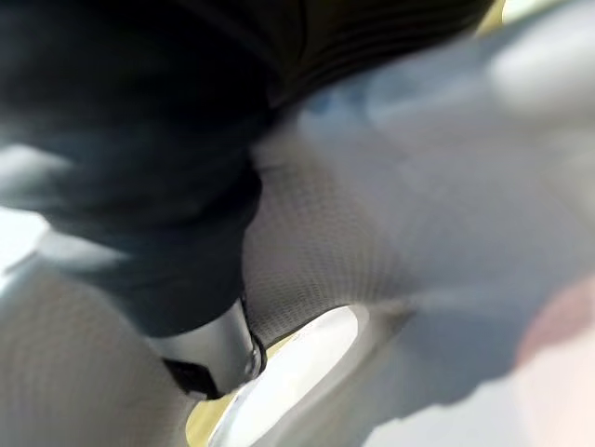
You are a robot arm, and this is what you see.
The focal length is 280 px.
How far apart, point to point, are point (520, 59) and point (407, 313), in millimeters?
Roughly 64 mm.
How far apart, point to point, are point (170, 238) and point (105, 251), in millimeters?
Roughly 10 mm.
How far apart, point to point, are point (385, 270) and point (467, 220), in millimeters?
Roughly 23 mm.
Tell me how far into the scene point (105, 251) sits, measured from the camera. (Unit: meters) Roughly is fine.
It's about 0.04 m away.
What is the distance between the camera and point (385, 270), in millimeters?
72 mm, roughly.
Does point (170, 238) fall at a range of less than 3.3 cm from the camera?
nope
